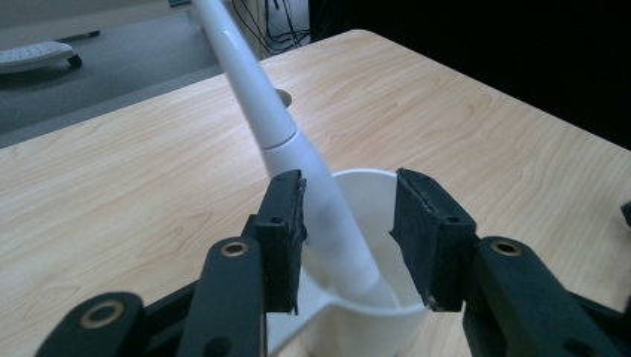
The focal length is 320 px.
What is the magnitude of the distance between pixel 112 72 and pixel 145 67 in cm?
13.8

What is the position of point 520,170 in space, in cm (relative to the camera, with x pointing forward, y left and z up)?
(31.5, -20.3, 0.7)

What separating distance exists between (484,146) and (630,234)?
0.446 ft

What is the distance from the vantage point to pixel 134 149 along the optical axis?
0.305m

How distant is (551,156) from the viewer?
33.2 centimetres

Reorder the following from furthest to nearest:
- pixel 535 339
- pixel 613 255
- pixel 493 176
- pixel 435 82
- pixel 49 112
1. pixel 49 112
2. pixel 435 82
3. pixel 493 176
4. pixel 613 255
5. pixel 535 339

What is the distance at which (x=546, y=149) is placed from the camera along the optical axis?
340 millimetres

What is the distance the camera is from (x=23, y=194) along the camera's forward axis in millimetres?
261

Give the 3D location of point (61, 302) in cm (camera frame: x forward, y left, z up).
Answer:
(20.5, 16.2, -8.0)

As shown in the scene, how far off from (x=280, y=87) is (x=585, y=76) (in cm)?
55.9

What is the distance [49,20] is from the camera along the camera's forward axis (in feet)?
3.167

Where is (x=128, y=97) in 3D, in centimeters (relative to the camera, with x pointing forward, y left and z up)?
(132.1, 76.5, 33.2)

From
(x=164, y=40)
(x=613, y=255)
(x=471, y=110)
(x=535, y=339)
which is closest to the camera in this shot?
(x=535, y=339)

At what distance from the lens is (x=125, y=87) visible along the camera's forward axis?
137.1 centimetres

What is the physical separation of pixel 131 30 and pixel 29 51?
54.3 cm

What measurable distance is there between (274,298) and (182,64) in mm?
1682

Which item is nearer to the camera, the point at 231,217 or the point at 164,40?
the point at 231,217

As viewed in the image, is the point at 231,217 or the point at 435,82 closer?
the point at 231,217

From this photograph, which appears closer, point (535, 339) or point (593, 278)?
point (535, 339)

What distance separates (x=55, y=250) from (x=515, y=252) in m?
0.281

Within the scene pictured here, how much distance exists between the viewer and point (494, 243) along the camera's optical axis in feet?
0.226

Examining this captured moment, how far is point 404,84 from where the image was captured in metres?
0.416

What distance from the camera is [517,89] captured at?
676mm
